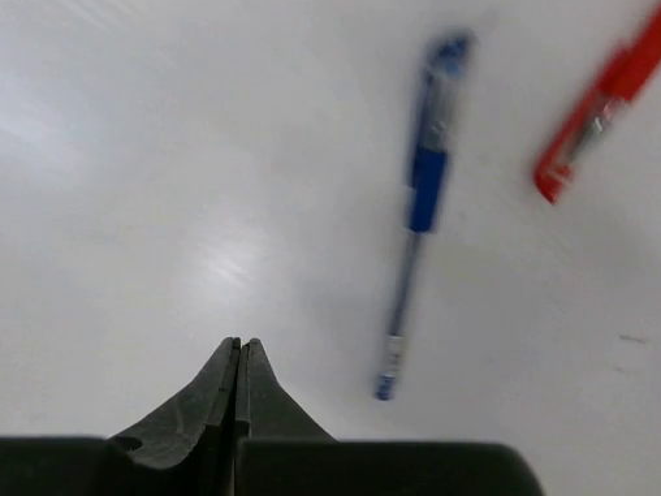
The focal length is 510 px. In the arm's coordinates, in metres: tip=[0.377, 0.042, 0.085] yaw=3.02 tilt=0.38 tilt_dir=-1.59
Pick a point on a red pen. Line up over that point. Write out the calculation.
Red pen: pixel (633, 65)
Where the gripper would land: (255, 252)
Offset right in the image ≈ 0.123 m
Offset up in the image ≈ 0.073 m
Image right, in the arm's axes = (cos(yaw), sin(yaw)) = (cos(3.02), sin(3.02)) = (-0.993, 0.121)
Image up, in the arm's axes = (-sin(yaw), cos(yaw)) = (-0.121, -0.993)
Move = offset right · image right + offset up · image up = 0.123 · (-0.993, 0.121) + 0.073 · (-0.121, -0.993) = (-0.131, -0.058) m
Goal = tip + move = (0.377, 0.042) + (-0.131, -0.058) = (0.246, -0.016) m
Distance to move = √((-0.131)² + (-0.058)²) = 0.143 m
Already lined up (within 0.02 m)? 0.143 ≥ 0.02, so no
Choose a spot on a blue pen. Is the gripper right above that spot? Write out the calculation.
Blue pen: pixel (448, 60)
Where the gripper would land: (255, 252)
Offset right in the image ≈ 0.065 m
Offset up in the image ≈ 0.073 m
Image right, in the arm's axes = (cos(yaw), sin(yaw)) = (cos(3.02), sin(3.02)) = (-0.993, 0.121)
Image up, in the arm's axes = (-sin(yaw), cos(yaw)) = (-0.121, -0.993)
Move = offset right · image right + offset up · image up = 0.065 · (-0.993, 0.121) + 0.073 · (-0.121, -0.993) = (-0.073, -0.065) m
Goal = tip + move = (0.377, 0.042) + (-0.073, -0.065) = (0.304, -0.023) m
Distance to move = √((-0.073)² + (-0.065)²) = 0.098 m
Lined up (within 0.02 m)? 0.098 ≥ 0.02, so no
